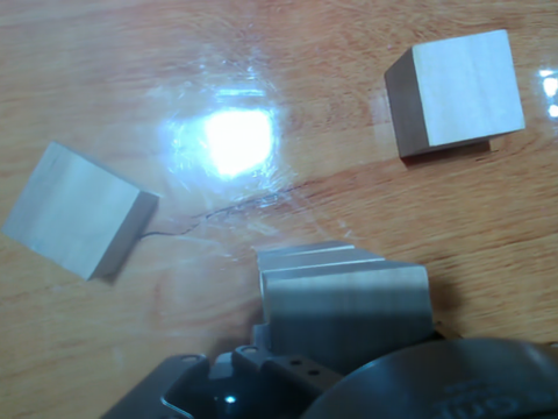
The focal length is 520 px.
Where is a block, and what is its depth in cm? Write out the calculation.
Location: (451, 80)
Edges: (442, 41), (463, 144)
Size in pixels = sqrt((463 - 442)**2 + (144 - 41)**2) = 105 px
Physical size ~ 6.2 cm
Depth = focal length * physical size / size in pixels = 520 * 6.2 / 105 = 30.7 cm
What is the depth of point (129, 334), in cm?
36.2
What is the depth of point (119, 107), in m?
0.362
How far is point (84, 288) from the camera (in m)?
0.361
